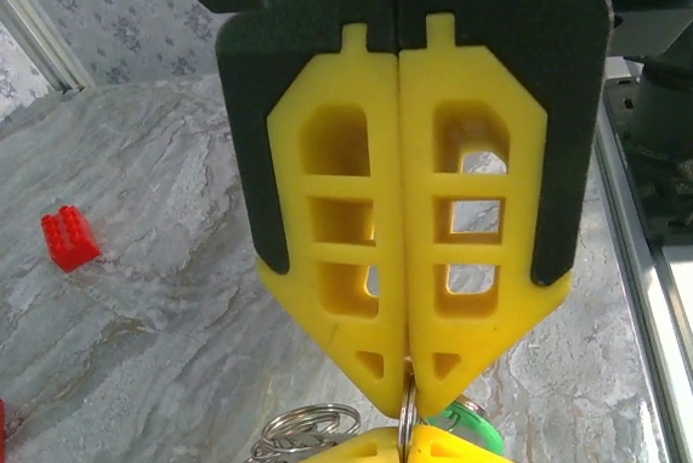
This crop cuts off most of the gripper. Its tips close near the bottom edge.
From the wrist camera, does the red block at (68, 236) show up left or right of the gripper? left
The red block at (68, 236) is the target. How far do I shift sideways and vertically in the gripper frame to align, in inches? left: 11.3 in, then down: 2.9 in
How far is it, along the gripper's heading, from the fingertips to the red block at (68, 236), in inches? about 12.2 in
